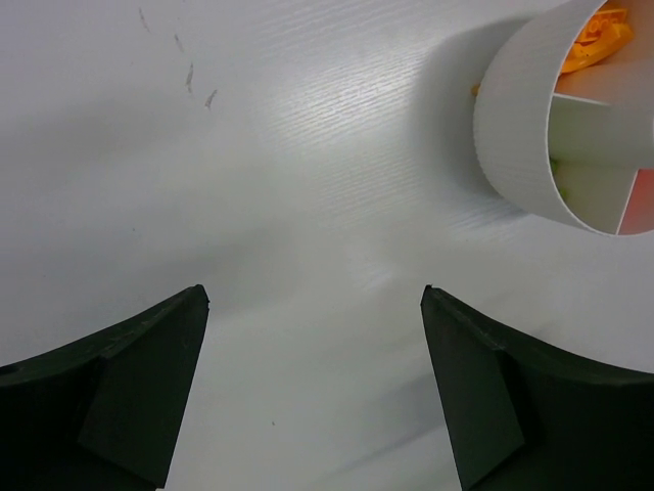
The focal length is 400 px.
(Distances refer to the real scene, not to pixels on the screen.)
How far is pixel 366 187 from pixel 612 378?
0.246m

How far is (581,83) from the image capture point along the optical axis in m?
0.250

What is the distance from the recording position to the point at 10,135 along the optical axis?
0.776 feet

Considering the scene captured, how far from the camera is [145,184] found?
0.858 feet

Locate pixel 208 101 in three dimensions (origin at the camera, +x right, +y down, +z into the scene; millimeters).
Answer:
(-78, -93, 257)

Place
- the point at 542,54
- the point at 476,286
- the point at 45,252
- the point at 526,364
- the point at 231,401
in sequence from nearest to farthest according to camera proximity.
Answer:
the point at 526,364 < the point at 542,54 < the point at 45,252 < the point at 231,401 < the point at 476,286

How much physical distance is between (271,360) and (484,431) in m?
0.248

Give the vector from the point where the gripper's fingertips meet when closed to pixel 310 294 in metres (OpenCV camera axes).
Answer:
(-0.009, 0.019, 0.162)

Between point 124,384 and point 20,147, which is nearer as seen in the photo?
point 124,384

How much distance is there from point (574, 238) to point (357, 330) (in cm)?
21.4

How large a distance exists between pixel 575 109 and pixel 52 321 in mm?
368

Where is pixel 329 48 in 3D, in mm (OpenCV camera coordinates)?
(-1, -131, 265)

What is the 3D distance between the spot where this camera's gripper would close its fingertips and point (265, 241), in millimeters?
149

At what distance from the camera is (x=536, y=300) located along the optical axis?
36.8cm

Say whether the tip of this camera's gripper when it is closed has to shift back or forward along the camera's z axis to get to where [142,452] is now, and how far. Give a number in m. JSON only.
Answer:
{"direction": "back", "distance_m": 0.050}

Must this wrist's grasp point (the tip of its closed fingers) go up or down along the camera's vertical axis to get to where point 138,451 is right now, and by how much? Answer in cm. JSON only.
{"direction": "down", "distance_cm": 3.2}

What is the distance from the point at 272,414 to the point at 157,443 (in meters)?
0.243

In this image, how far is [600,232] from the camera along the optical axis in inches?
9.58

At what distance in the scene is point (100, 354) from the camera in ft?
0.280

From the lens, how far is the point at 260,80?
260 millimetres

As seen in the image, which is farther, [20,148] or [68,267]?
[68,267]

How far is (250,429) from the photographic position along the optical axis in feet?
1.094

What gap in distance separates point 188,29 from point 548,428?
270mm

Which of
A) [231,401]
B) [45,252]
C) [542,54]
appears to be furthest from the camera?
[231,401]

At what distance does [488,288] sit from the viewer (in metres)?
0.351

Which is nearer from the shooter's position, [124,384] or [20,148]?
[124,384]

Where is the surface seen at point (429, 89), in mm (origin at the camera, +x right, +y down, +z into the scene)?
(72, -113, 288)
